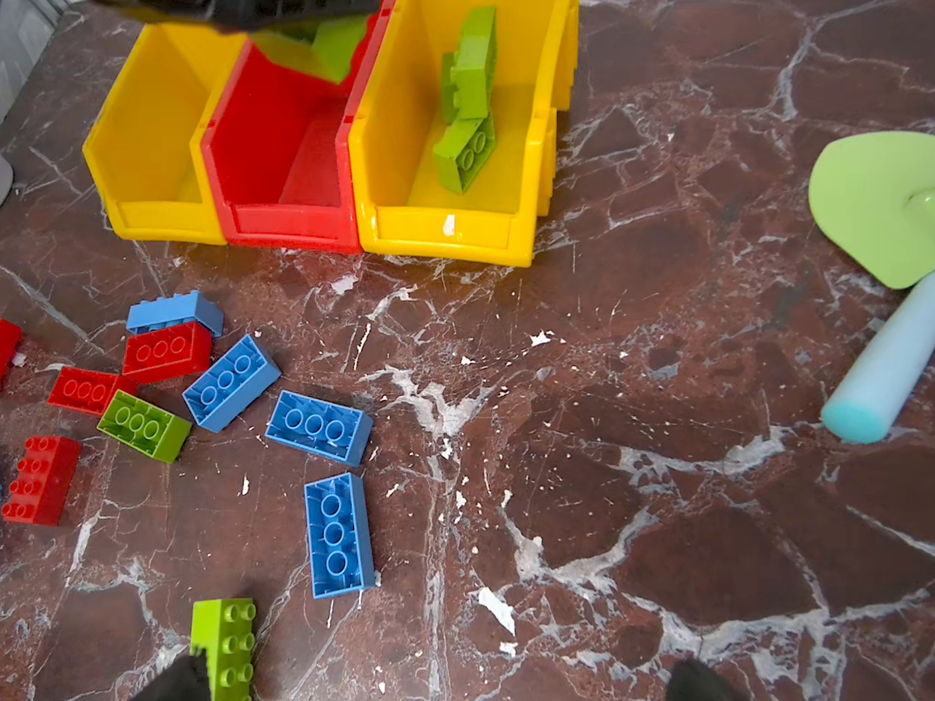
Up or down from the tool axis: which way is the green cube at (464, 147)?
Up.
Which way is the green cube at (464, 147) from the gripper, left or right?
Right.
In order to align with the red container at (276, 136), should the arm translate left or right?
Left.
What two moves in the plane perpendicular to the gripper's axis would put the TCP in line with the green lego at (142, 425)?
8.3 inches to the left; 3.0 inches down.
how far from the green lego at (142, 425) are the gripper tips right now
Approx. 13.1 inches.
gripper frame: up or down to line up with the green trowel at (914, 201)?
Up.
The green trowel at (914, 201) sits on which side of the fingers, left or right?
Right.
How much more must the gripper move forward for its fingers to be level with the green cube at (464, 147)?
Approx. 12.5 inches.
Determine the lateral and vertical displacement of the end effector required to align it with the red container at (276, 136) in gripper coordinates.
4.9 inches to the left; 4.2 inches up.
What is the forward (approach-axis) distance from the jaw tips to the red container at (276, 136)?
Approx. 15.2 inches.
